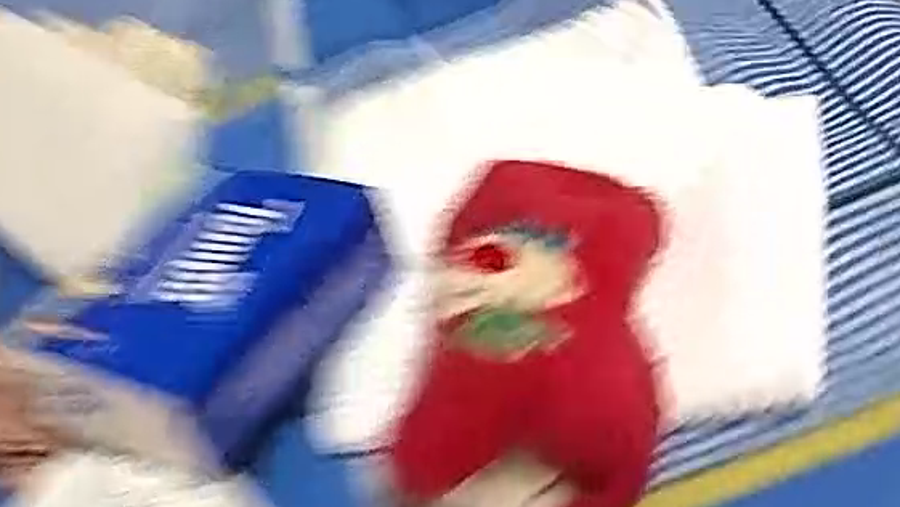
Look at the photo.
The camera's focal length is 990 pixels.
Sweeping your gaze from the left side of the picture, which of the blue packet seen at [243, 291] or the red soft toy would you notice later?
The red soft toy
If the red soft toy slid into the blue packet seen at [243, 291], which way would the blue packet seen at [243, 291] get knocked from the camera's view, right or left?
Left
